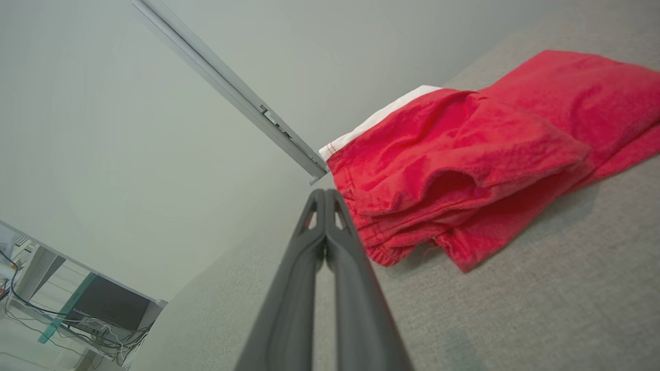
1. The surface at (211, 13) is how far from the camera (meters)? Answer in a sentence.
From the lens, the surface at (211, 13) is about 0.561 meters away.
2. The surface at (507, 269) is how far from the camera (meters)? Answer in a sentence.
From the lens, the surface at (507, 269) is about 0.158 meters away.
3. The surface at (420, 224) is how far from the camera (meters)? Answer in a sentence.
From the lens, the surface at (420, 224) is about 0.175 meters away.
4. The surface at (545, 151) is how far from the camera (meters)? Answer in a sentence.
From the lens, the surface at (545, 151) is about 0.131 meters away.
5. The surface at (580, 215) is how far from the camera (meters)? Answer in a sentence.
From the lens, the surface at (580, 215) is about 0.149 meters away.
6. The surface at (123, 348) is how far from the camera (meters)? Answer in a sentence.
From the lens, the surface at (123, 348) is about 1.730 meters away.
